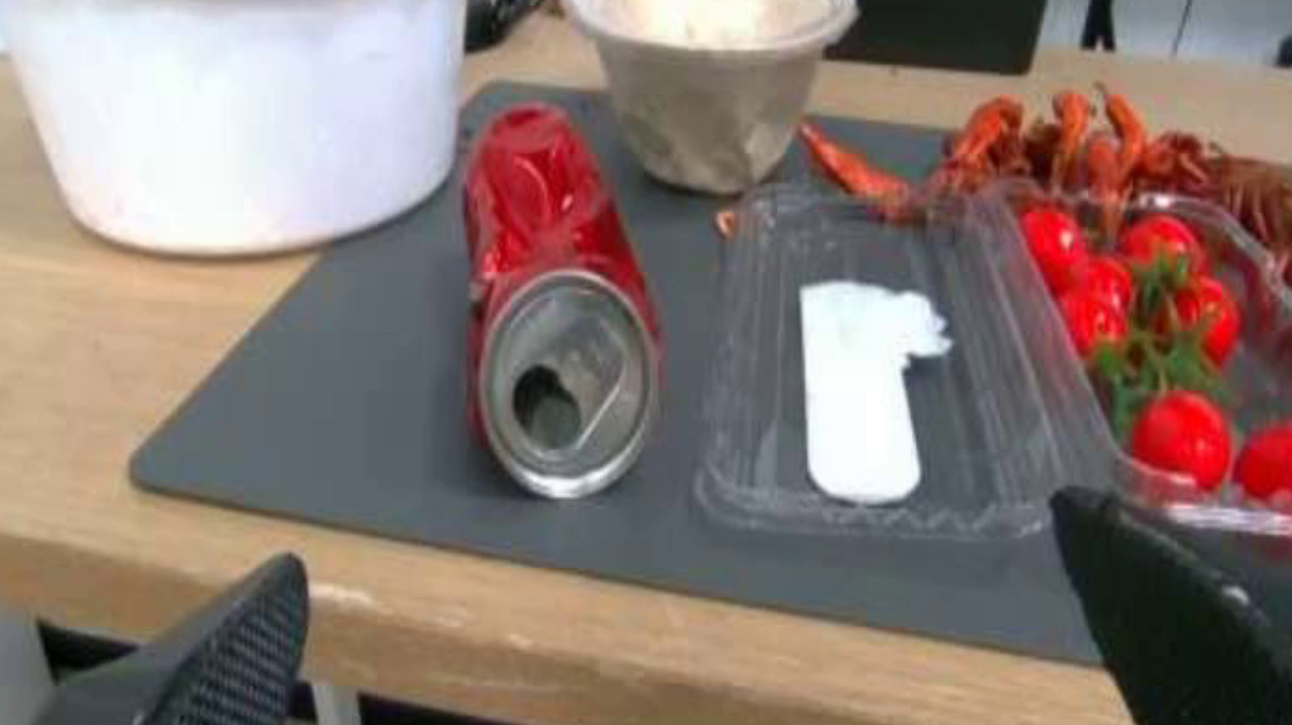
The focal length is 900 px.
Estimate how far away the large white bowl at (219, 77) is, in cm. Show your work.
True span ≈ 18.5 cm
Edges: (24, 92), (460, 60)
Apparent span = √((460 − 24)² + (92 − 60)²) = 437 px
Distance from the camera = focal length × true span / apparent span = 900 × 18.5 / 437 = 38.1 cm
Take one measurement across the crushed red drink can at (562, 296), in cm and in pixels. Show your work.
True span ≈ 13.2 cm
Edges: (558, 109), (567, 497)
Apparent span = √((567 − 558)² + (497 − 109)²) = 388 px
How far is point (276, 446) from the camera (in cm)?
29.5
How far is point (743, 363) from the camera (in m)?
0.320
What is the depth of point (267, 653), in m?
0.105
